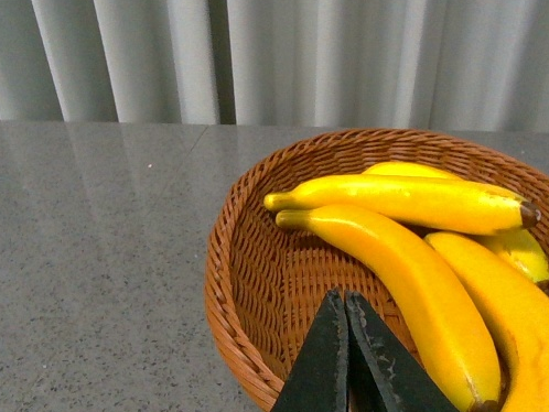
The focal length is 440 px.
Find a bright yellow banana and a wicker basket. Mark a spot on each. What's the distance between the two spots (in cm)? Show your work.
Bright yellow banana: at (465, 207), depth ~ 31.0 cm
Wicker basket: at (270, 277), depth ~ 31.9 cm
Gap across the image ~ 14.7 cm
Depth gap = 31.9 - 31.0 = 0.9 cm
Distance = sqrt(gap across the image**2 + depth gap**2) = sqrt(14.7**2 + 0.9**2) = 14.7 cm
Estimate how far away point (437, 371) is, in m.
0.226
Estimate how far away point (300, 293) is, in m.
0.318
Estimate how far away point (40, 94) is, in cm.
64.7
